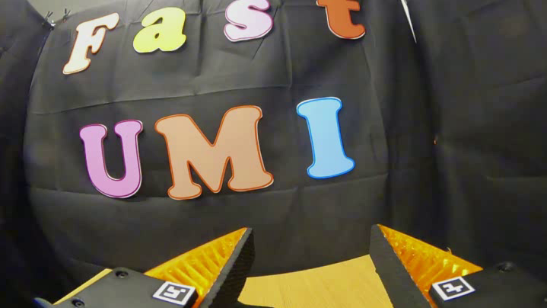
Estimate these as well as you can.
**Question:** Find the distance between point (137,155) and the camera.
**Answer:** 76.6 cm

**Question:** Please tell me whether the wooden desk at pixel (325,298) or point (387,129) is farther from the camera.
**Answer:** point (387,129)

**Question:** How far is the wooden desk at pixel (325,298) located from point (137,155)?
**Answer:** 75.7 cm

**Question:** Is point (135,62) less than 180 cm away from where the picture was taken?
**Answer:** yes

